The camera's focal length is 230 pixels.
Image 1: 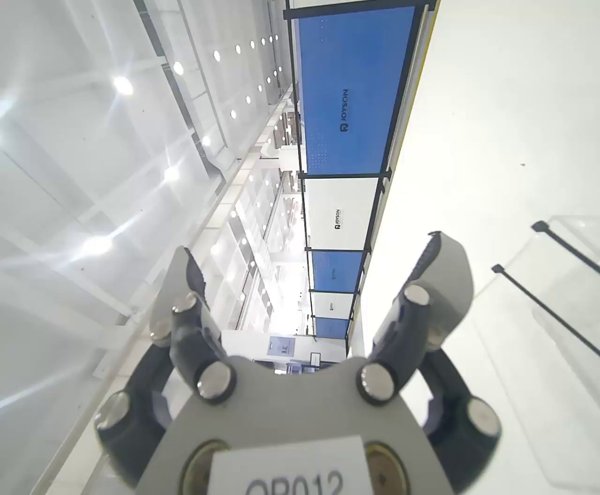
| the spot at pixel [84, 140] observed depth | 2.52 m |
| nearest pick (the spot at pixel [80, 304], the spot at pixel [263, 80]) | the spot at pixel [80, 304] |
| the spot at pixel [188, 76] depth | 3.89 m |
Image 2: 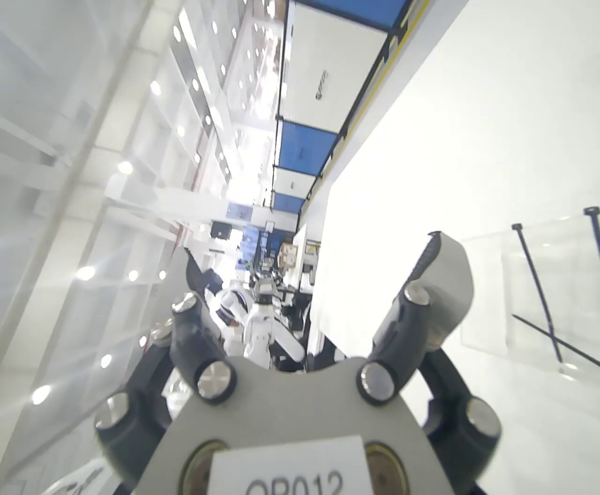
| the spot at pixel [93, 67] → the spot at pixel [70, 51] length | 0.32 m |
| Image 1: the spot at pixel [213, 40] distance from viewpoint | 4.37 m |
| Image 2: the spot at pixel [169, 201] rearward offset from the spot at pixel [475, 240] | 4.47 m |
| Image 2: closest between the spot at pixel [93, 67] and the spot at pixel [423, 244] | the spot at pixel [423, 244] |
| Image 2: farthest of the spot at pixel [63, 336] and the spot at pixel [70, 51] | the spot at pixel [63, 336] |
